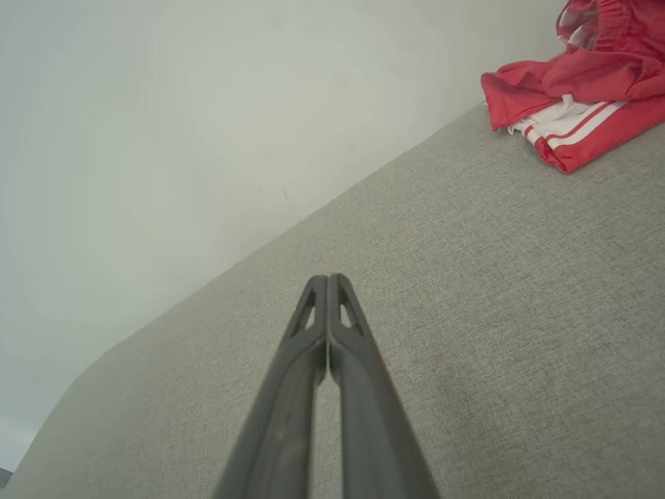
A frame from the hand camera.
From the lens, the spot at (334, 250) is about 34.7 centimeters away.
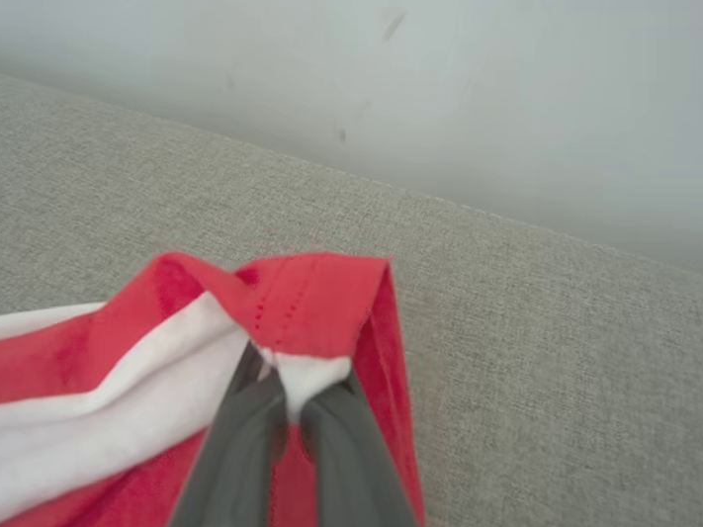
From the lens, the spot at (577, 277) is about 16.2 centimeters away.
